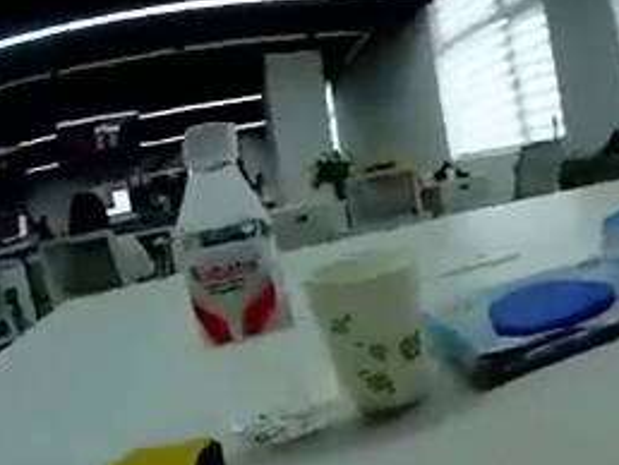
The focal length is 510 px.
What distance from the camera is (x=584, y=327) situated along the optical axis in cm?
30.2

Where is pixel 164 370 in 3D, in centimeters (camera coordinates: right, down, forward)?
(-14.6, 12.8, 46.5)

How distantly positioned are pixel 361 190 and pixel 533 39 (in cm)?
185.2

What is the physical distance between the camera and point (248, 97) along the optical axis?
17.386 feet

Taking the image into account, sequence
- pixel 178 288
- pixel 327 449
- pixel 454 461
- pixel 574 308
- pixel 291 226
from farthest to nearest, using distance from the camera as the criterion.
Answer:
pixel 291 226 > pixel 178 288 > pixel 574 308 > pixel 327 449 > pixel 454 461

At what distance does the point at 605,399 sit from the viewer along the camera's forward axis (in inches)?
9.01

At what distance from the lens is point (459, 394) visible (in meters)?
0.288

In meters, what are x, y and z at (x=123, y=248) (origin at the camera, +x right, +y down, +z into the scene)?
(-0.908, 0.080, 2.335)

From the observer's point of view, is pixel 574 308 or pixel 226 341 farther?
pixel 574 308

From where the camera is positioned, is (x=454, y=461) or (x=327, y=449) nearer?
(x=454, y=461)

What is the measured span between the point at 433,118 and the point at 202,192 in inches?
196.91

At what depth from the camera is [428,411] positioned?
0.280 metres

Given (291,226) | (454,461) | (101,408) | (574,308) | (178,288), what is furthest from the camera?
(291,226)

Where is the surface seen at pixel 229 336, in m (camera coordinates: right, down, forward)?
(-0.046, 0.055, 0.271)

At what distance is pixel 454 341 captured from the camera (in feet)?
1.073

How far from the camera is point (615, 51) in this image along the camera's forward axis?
2.592 m

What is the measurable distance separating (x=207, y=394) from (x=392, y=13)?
17.529ft

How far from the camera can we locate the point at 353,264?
313 mm

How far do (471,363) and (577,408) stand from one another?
8.2cm

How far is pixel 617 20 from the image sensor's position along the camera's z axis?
251.7 cm

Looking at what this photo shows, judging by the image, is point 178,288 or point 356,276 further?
point 178,288

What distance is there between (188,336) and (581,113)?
3256 mm

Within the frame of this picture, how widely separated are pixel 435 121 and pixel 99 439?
16.421 feet
